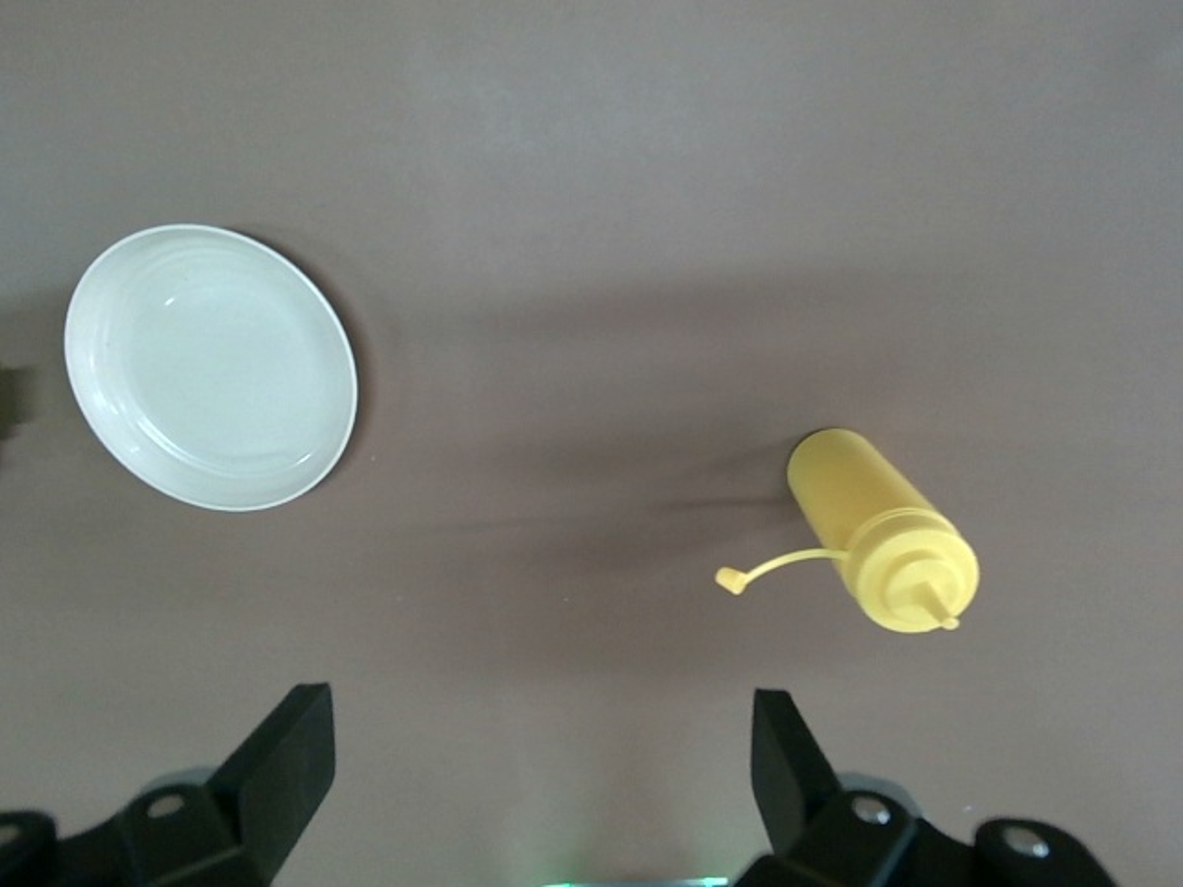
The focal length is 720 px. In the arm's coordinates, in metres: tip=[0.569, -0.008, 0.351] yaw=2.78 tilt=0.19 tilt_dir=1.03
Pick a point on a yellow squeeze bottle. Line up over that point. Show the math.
Yellow squeeze bottle: pixel (906, 562)
Spot straight below the gripper: (591, 382)
Error right in the image ≈ 0.161 m
Error up in the image ≈ -0.055 m
Image right, in the arm's axes = (cos(yaw), sin(yaw)) = (cos(2.78), sin(2.78)) = (-0.935, 0.354)
Image up, in the arm's axes = (-sin(yaw), cos(yaw)) = (-0.354, -0.935)
Move = error right × image right + error up × image up = 0.161 × (-0.935, 0.354) + (-0.055) × (-0.354, -0.935) = (-0.131, 0.108) m
New position = tip + move = (0.569, -0.008) + (-0.131, 0.108) = (0.438, 0.100) m
Distance to move = √((-0.131)² + 0.108²) = 0.170 m
Lined up before the move (within 0.02 m)? 0.170 ≥ 0.02, so no
